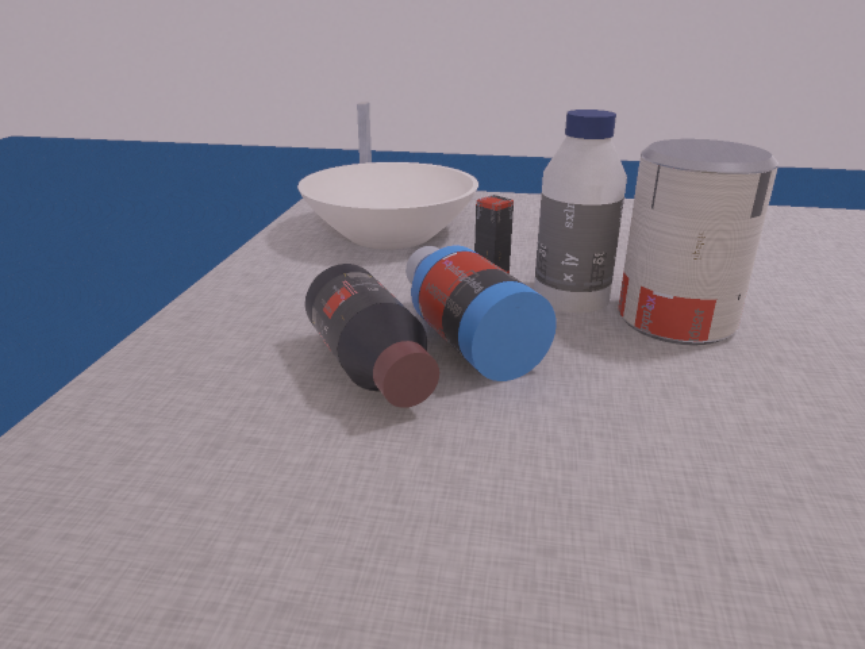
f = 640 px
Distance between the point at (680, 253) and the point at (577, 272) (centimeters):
7
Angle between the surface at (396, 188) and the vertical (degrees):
41
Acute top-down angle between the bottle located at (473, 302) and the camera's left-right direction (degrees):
64
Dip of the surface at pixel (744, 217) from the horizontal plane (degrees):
90
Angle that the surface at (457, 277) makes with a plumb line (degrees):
57
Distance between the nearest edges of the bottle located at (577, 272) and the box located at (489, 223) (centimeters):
2
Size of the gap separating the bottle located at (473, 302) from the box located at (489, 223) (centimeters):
3
